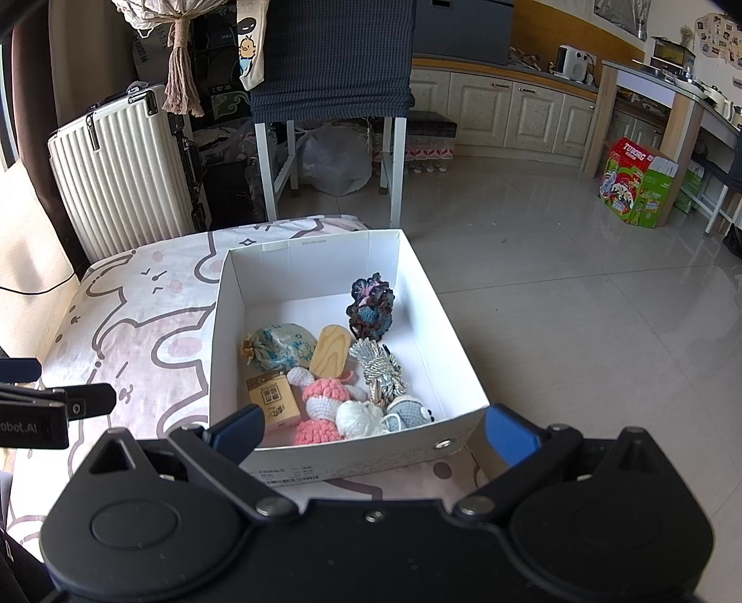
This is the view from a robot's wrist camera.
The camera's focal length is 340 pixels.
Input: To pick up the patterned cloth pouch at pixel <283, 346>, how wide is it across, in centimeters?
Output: Around 10.0 centimeters across.
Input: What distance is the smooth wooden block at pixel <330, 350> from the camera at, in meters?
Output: Around 0.439 meters.
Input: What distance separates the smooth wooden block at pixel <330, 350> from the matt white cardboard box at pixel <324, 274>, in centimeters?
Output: About 13.7 centimeters, straight-line.
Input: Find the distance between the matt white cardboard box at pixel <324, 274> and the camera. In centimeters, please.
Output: Roughly 51.9 centimeters.
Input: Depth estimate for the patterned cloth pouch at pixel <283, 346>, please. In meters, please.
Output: Looks like 0.432 meters.
